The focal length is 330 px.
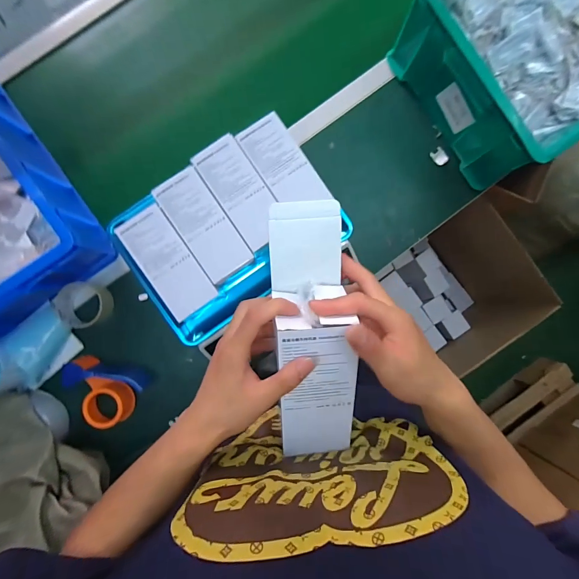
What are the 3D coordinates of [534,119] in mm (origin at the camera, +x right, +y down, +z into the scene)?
(466, -323, 617)

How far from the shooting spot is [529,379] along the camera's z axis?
1361 mm

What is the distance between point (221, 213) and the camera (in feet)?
1.545

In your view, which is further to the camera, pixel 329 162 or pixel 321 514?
pixel 329 162

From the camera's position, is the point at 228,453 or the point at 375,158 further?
the point at 375,158

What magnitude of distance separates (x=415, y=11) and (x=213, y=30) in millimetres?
461

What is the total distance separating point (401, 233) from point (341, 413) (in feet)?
1.477

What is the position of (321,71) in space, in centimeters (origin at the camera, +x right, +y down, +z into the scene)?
(7.9, -54.0, 80.3)

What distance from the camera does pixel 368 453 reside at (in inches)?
12.31

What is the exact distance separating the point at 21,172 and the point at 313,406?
20.91 inches

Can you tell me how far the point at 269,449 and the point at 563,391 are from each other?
153.6 centimetres

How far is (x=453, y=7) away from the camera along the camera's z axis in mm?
546

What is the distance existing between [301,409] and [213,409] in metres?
0.083

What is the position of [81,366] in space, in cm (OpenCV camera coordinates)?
(-37.9, 14.0, 59.4)

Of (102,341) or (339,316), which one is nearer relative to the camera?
(339,316)

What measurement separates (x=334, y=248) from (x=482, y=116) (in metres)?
0.447

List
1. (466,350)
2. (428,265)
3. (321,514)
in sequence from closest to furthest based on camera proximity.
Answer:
(321,514) < (428,265) < (466,350)

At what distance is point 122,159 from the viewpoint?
2.657ft

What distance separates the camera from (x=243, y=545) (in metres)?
0.213

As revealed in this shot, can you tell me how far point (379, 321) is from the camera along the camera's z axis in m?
0.282

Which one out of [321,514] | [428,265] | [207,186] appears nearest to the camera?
[321,514]

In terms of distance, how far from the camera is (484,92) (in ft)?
1.667

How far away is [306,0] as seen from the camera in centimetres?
72.4
